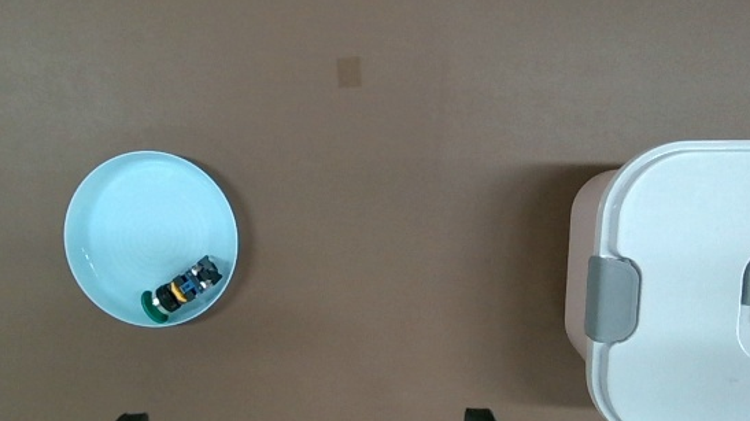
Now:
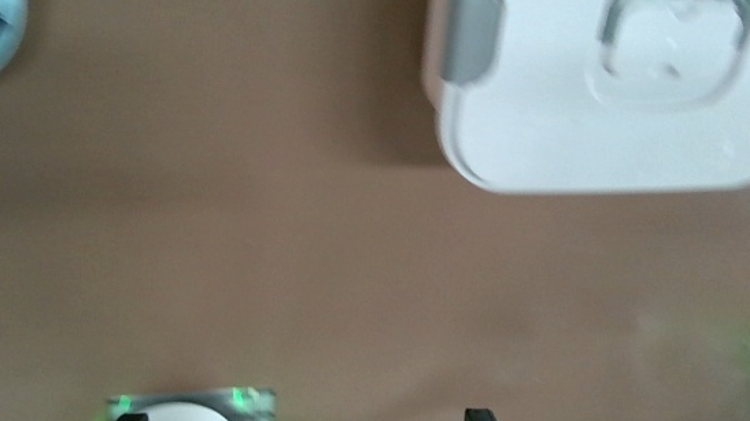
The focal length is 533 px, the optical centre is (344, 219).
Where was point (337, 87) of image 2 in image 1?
[483, 329]
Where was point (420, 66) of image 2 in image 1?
[561, 312]
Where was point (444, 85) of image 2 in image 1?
[590, 341]
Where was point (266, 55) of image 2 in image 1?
[420, 301]
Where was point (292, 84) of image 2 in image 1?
[442, 326]
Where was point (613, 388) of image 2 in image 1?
out of view
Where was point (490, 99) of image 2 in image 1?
[637, 357]
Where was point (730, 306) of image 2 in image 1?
out of view
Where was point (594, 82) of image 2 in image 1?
[746, 343]
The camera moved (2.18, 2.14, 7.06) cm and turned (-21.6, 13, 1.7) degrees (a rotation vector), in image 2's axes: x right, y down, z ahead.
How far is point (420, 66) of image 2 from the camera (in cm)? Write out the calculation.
In image 1: (561, 312)
Lens distortion: small
Corrected for the turn = (561, 312) rotated by (21.6, -13, -1.7) degrees = (429, 104)
Disparity in y = 104 - 66 = 38 px
Pixels from centre = 104 - 219 = -115 px
Depth = (focal length * move down - pixels from centre * move ahead) / disparity = (533 * 2.14 - (-115) * 7.06) / 38 = (1140.62 - (-811.9)) / 38 = 1952.52 / 38 = 51.4 cm
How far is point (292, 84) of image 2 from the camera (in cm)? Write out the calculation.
In image 1: (442, 326)
Lens distortion: small
Corrected for the turn = (442, 326) rotated by (21.6, -13, -1.7) degrees = (319, 121)
Disparity in y = 121 - 84 = 37 px
Pixels from centre = 121 - 219 = -98 px
Depth = (focal length * move down - pixels from centre * move ahead) / disparity = (533 * 2.14 - (-98) * 7.06) / 37 = (1140.62 - (-691.88)) / 37 = 1832.5 / 37 = 49.5 cm
